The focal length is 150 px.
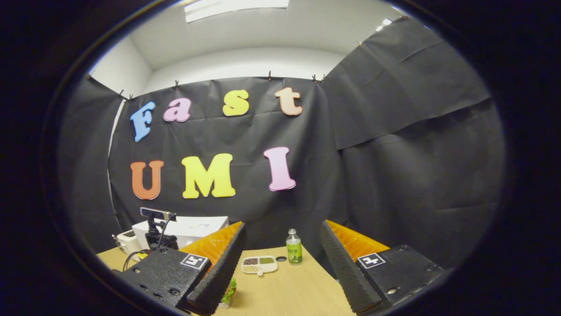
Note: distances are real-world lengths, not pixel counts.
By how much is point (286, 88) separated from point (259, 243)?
126.0 centimetres

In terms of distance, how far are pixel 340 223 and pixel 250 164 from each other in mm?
749

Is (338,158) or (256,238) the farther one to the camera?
(338,158)

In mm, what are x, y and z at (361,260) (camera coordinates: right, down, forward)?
(49, 69, 59)

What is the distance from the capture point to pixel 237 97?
97.2 cm

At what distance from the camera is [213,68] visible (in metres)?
1.036

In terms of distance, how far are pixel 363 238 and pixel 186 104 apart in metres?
1.209

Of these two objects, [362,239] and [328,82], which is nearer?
[362,239]

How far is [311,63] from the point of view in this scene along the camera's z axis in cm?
128.6

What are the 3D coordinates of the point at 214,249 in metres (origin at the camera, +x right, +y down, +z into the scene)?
(-0.049, 0.077, 0.084)

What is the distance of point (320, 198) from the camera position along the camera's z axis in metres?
0.913

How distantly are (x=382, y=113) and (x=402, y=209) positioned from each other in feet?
1.765

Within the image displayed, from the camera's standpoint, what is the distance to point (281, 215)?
0.852m

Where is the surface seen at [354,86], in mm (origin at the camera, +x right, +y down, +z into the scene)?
(467, -516, 768)

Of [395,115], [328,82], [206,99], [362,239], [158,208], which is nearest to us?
[362,239]

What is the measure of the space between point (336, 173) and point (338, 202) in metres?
0.213

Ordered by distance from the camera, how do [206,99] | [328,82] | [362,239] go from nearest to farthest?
[362,239] < [206,99] < [328,82]

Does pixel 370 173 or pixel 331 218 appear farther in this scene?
pixel 331 218

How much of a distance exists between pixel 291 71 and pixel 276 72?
0.474 feet

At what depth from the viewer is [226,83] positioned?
970mm

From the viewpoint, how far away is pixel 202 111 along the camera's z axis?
2.967 feet

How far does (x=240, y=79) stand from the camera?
999 mm

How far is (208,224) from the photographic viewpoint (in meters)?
0.540
